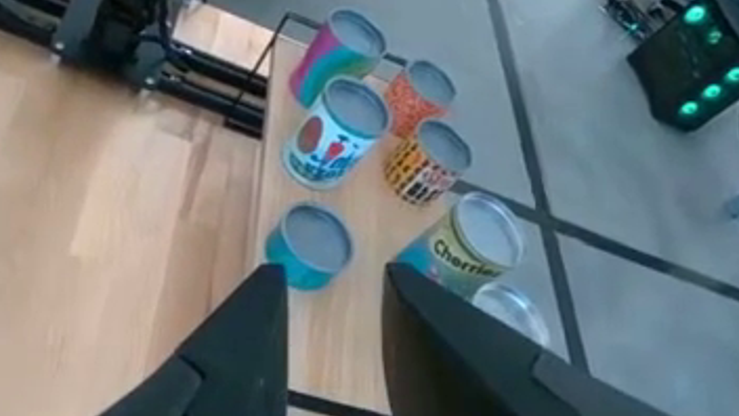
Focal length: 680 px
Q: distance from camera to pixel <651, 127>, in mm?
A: About 3656 mm.
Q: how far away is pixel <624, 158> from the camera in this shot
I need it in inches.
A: About 130.5 in.
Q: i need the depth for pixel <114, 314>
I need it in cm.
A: About 59.6 cm.
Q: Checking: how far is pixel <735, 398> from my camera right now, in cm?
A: About 268.4 cm.
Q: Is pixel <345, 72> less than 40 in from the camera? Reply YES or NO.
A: YES.
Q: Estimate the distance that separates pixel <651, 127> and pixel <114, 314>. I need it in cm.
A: About 350.9 cm.
